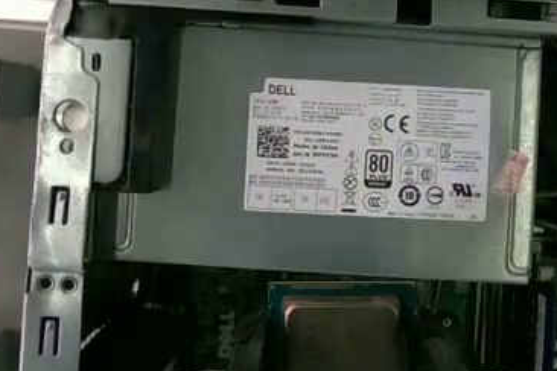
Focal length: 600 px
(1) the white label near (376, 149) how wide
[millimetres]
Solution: About 42 mm
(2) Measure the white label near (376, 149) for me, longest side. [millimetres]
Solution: About 77 mm
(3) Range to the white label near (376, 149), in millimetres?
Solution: About 193 mm
